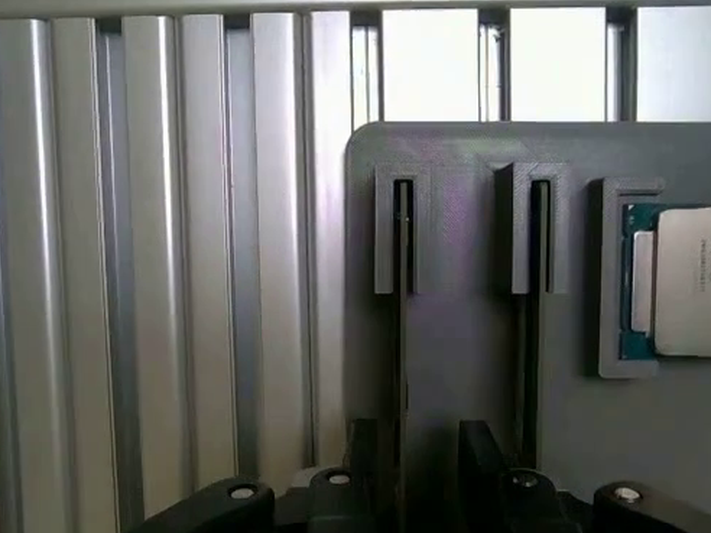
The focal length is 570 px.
the point at column 506, row 23 camera distance	178 mm
true distance the point at column 610, row 234 to the point at column 208, row 181	122 mm
the point at column 165, row 257 depth value	183 mm
spatial distance the point at column 298, row 201 to the point at column 165, row 257	46 mm
distance to the point at column 247, row 200 minus distance to the point at column 610, row 234	25 mm
